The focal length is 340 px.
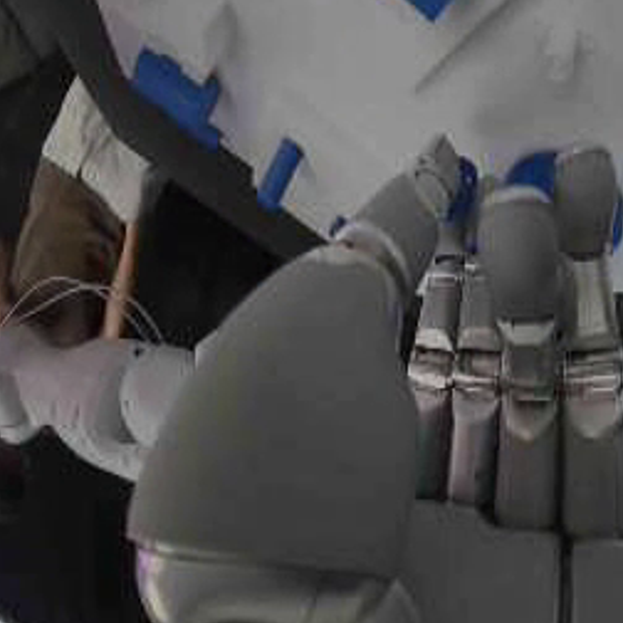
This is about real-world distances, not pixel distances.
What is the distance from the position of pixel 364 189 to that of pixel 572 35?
0.538ft

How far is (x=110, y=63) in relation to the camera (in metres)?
0.328

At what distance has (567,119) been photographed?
95 millimetres

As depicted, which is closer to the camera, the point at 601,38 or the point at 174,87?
the point at 601,38

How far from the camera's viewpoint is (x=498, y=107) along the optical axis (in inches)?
4.44

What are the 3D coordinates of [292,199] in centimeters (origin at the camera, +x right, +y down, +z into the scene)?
(-1.9, -8.3, 31.1)

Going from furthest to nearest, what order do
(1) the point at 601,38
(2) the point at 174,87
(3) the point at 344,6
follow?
(2) the point at 174,87, (3) the point at 344,6, (1) the point at 601,38

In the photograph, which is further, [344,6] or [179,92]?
[179,92]

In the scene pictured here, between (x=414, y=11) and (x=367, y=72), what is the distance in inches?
1.71

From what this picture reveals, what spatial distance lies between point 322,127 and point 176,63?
0.112 m

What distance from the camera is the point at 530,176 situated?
116 mm

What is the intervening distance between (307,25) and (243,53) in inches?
2.28

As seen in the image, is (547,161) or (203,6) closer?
(547,161)

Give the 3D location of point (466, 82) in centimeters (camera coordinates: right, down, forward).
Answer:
(5.8, -7.4, 11.3)

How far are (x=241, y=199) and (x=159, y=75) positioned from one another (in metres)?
0.308

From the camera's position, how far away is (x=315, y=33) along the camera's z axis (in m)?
0.133

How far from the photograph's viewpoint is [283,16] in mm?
134

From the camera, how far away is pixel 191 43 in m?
0.172

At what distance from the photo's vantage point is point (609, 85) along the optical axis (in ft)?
0.238

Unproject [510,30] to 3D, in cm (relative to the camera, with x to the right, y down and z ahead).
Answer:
(6.2, -7.6, 8.4)

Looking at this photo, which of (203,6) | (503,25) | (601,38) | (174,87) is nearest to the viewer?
(601,38)

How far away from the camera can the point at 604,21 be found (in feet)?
0.193

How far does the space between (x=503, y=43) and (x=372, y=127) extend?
0.087 metres
